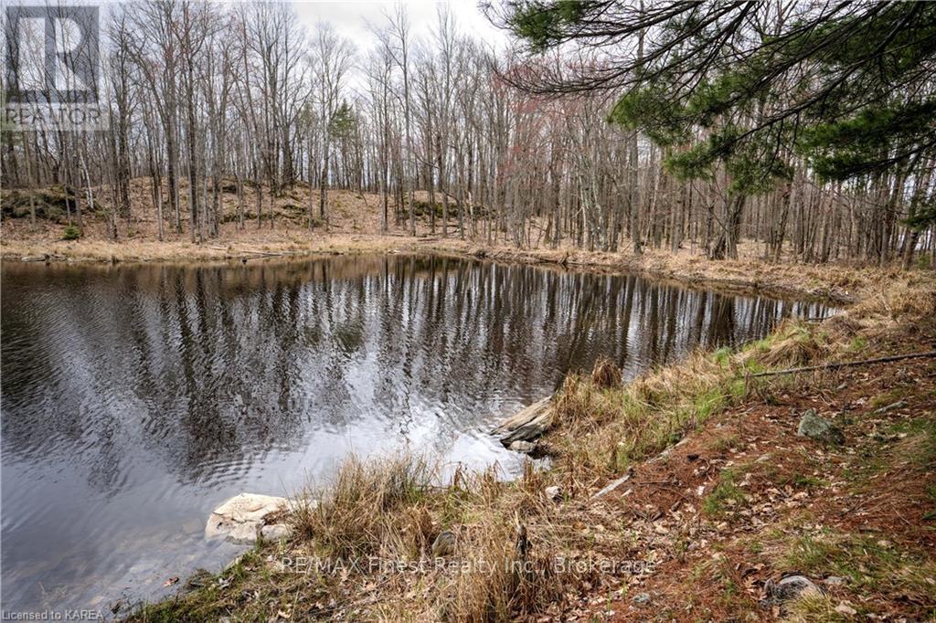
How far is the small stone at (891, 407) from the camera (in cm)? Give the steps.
Edges: (874, 413), (907, 401)
Actual span ≈ 32.3 cm
Span in pixels = sqrt((907 - 874)^2 + (413 - 401)^2) = 35 px
Focal length ≈ 480 px
Depth = focal length * actual span / span in pixels = 480 * 32.3 / 35 = 443.0 cm
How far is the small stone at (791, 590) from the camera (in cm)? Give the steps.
Edges: (767, 595), (818, 585)
Actual span ≈ 26.4 cm
Span in pixels = sqrt((818 - 767)^2 + (595 - 585)^2) = 52 px
Depth = focal length * actual span / span in pixels = 480 * 26.4 / 52 = 243.7 cm
